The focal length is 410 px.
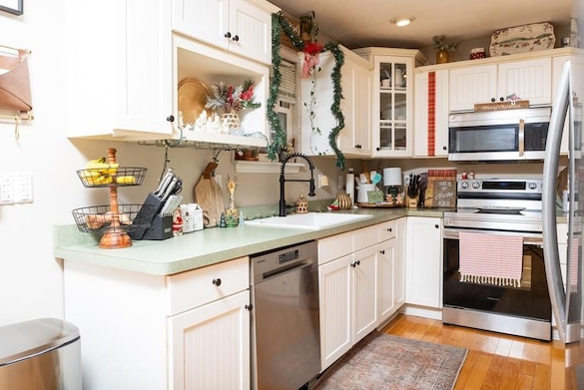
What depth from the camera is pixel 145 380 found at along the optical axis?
1.44 metres

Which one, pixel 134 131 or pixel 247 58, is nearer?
pixel 134 131

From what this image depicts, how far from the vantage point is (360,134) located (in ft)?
11.2

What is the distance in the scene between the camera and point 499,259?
2991mm

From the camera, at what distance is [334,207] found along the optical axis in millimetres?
3427

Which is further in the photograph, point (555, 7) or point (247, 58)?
point (555, 7)

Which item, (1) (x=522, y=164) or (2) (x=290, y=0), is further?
(1) (x=522, y=164)

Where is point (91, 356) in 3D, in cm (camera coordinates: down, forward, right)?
(64, 161, -79)

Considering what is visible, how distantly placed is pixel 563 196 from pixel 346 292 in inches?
72.2

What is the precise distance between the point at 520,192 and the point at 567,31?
4.43ft

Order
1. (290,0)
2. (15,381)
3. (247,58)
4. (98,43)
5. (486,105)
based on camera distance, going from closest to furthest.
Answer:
(15,381)
(98,43)
(247,58)
(290,0)
(486,105)

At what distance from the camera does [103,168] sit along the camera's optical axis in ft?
5.19

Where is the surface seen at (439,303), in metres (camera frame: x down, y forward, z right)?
(0.86, 3.31, 1.17)

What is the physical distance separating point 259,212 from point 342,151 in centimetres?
86

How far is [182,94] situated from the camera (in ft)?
6.90

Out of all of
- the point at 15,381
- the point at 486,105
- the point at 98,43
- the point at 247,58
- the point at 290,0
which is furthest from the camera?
the point at 486,105

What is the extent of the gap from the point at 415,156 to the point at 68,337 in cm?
311

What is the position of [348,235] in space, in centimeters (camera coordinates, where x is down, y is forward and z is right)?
(24, 247, 34)

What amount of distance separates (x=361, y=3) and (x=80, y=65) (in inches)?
78.5

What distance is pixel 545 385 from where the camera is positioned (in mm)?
2336

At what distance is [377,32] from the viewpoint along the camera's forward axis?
3.47 m

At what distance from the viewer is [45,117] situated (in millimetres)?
1615

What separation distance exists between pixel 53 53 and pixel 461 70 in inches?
122
